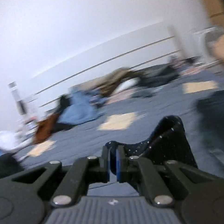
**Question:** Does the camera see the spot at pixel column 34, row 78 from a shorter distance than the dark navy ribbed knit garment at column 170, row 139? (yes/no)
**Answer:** no

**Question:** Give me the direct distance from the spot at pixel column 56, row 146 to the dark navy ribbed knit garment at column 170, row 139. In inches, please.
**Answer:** 36.3 inches

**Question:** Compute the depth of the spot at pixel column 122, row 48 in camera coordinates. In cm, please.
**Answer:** 173.6 centimeters

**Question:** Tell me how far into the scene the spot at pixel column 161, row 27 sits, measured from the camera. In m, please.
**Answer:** 1.648 meters

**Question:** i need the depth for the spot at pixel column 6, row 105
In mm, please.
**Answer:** 2113 millimeters

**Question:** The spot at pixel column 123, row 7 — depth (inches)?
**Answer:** 64.4 inches

